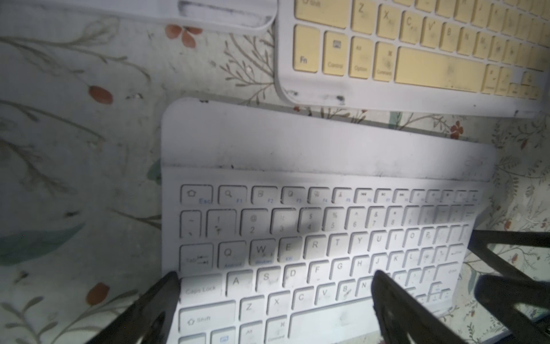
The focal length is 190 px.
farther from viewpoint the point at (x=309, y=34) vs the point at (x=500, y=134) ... point at (x=500, y=134)
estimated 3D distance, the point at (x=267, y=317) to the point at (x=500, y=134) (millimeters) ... 236
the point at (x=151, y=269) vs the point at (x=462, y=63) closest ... point at (x=151, y=269)
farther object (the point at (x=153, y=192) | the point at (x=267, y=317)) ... point at (x=267, y=317)
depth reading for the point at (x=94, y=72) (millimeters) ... 74
